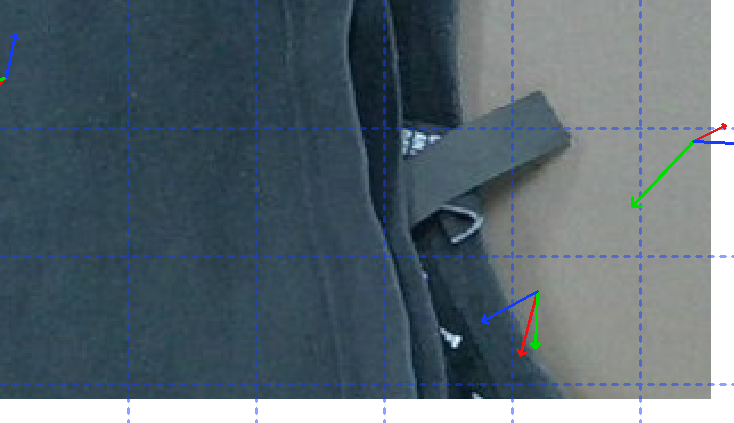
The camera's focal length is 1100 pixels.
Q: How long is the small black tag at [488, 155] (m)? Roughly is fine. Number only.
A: 0.04
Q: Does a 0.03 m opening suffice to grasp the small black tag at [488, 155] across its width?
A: Yes.
